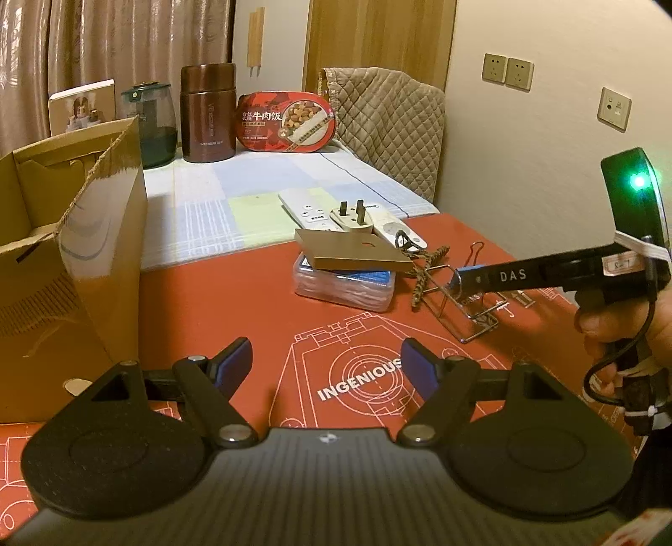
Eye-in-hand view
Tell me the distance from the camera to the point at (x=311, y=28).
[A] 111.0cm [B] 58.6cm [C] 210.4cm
[B] 58.6cm
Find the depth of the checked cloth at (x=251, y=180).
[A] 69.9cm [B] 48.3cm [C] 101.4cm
[B] 48.3cm
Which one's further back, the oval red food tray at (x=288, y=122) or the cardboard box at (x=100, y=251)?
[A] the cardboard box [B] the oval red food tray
[B] the oval red food tray
